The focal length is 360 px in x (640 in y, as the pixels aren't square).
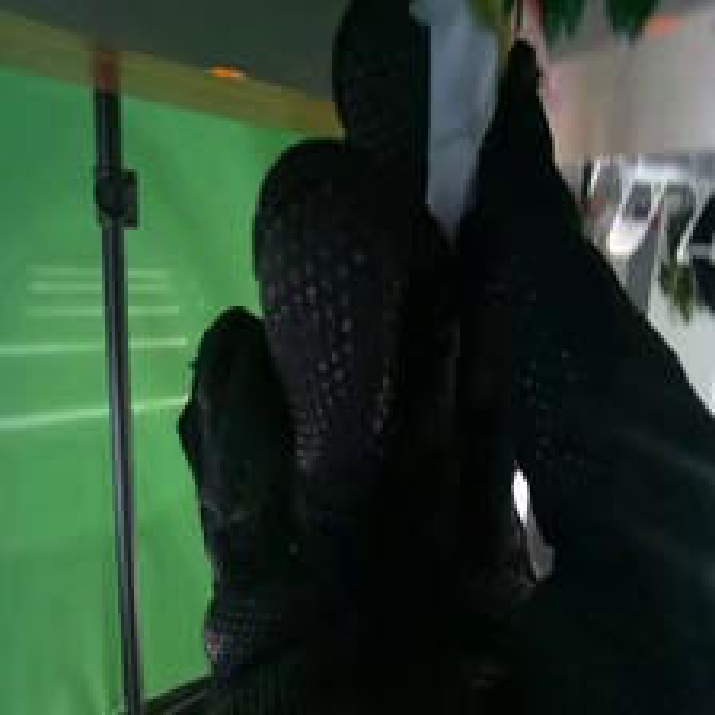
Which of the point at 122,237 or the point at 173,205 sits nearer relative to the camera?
the point at 122,237

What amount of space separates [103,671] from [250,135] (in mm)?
1104

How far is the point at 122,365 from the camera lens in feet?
1.230

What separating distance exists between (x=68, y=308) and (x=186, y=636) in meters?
0.716

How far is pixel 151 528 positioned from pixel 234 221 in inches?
24.61

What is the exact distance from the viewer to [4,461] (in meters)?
0.981

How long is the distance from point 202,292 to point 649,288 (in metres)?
3.815

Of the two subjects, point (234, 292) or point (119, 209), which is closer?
point (119, 209)

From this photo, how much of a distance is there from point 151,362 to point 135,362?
4.2cm

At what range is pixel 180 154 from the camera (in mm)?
1058

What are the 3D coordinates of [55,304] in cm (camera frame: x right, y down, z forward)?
(-85.0, -7.9, 99.5)

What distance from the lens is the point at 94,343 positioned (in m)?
1.056

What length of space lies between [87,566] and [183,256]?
62.8cm

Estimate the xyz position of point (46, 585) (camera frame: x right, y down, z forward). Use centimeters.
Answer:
(-93.8, 38.7, 106.6)

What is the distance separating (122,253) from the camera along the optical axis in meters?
0.367

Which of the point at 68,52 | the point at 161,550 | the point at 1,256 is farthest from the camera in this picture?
the point at 161,550

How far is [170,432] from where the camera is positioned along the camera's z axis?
3.778 ft

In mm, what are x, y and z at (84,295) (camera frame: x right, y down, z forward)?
(-796, -97, 1028)

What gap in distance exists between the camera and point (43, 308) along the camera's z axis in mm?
982

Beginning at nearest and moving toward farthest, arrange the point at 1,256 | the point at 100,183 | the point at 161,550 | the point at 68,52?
the point at 68,52 → the point at 100,183 → the point at 1,256 → the point at 161,550

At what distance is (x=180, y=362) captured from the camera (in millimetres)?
1136

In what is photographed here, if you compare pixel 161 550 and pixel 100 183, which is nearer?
pixel 100 183

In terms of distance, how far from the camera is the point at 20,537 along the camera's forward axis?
3.344ft
